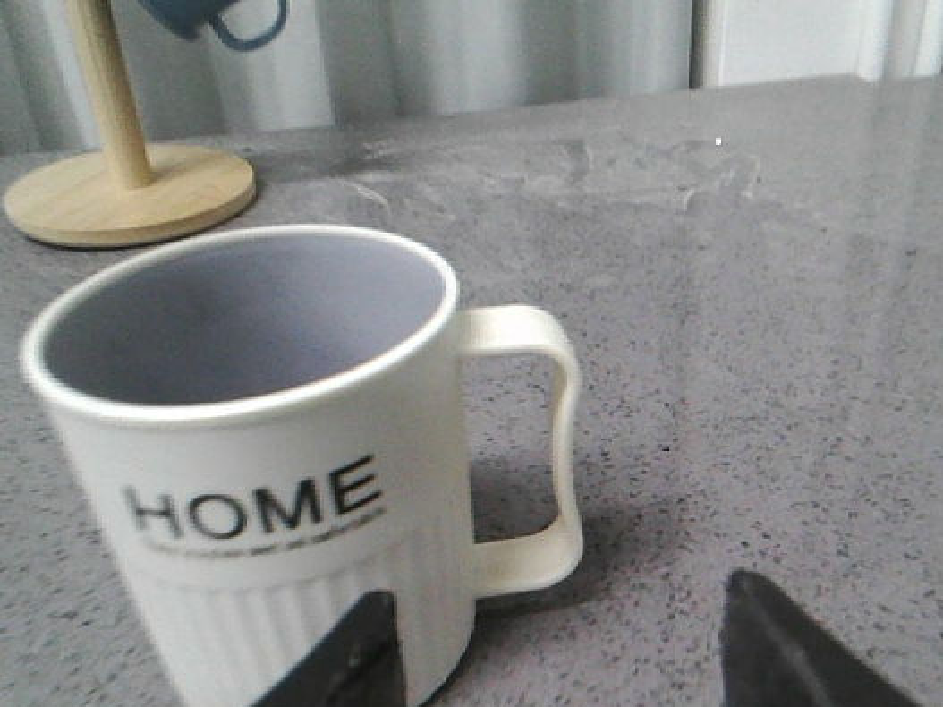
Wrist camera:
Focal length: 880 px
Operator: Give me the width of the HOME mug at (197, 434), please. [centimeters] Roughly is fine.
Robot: About 10 cm
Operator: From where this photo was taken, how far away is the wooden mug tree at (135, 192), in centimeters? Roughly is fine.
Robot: About 48 cm
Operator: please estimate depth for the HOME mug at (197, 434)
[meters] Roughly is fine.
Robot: About 0.15 m
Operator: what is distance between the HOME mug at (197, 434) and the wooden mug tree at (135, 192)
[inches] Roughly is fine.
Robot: About 15 in
